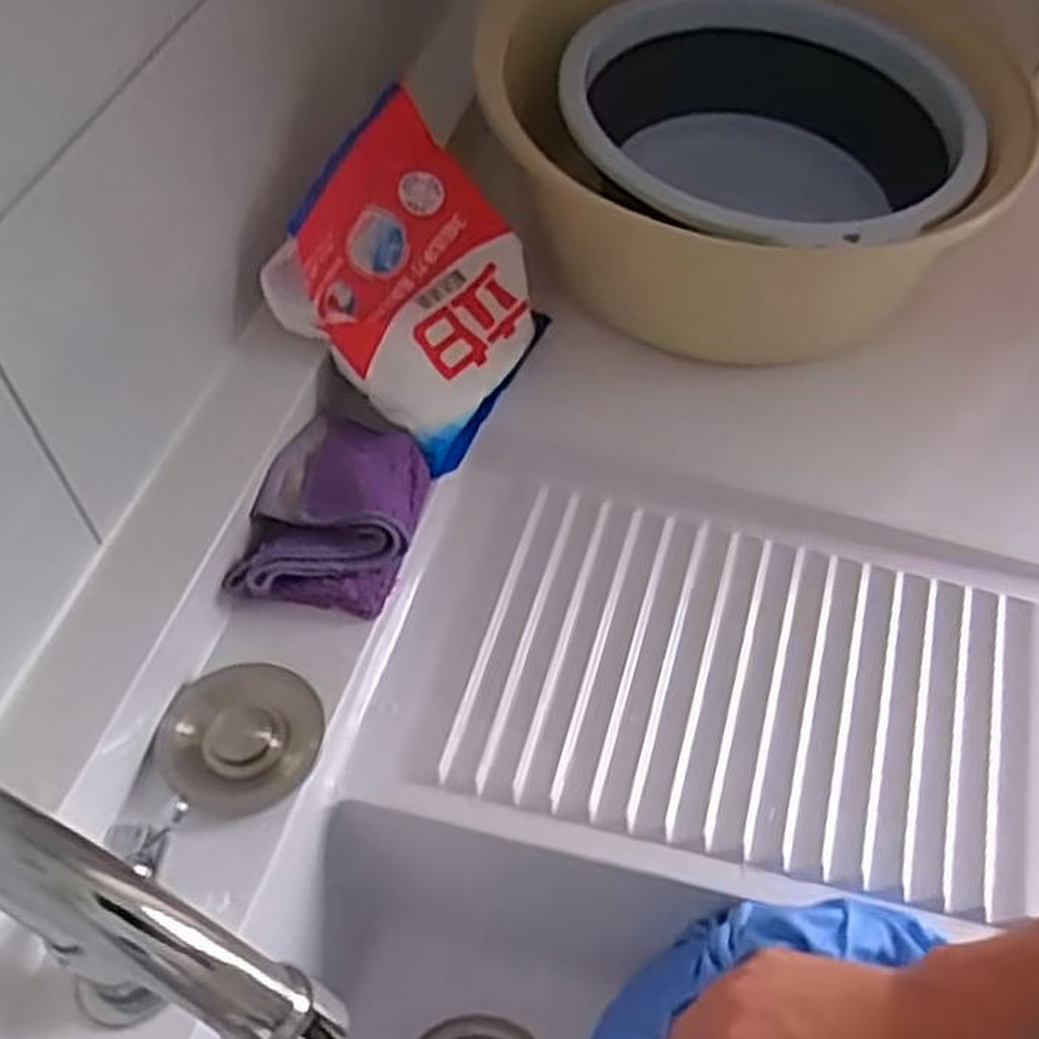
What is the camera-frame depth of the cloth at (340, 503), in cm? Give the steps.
Edge pixels: (365, 423), (295, 604)
Real size across the view ~ 11.6 cm
Size in the image = sqrt((365 - 295)**2 + (604 - 423)**2) = 194 px
Focal length ~ 1020 px
Depth = focal length * real size / size in the image = 1020 * 11.6 / 194 = 61.0 cm
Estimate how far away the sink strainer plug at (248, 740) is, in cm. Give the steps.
Edge pixels: (152, 739), (323, 739)
Real size across the view ~ 9.0 cm
Size in the image = 323 - 152 = 171 px
Depth = focal length * real size / size in the image = 1020 * 9.0 / 171 = 53.7 cm
